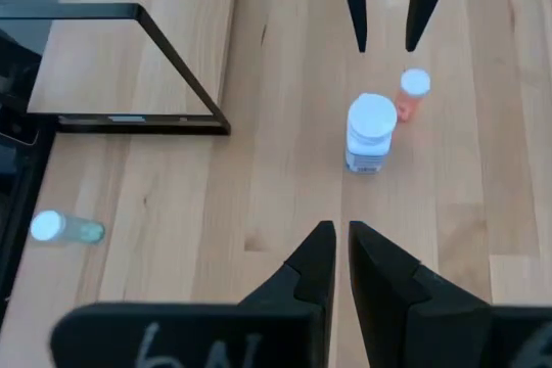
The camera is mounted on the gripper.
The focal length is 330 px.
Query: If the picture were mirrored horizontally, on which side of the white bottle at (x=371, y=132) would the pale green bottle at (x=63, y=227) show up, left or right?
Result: right
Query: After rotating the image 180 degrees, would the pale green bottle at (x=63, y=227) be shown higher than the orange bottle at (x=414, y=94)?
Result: yes
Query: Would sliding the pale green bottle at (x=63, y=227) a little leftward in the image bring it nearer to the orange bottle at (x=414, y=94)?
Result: no
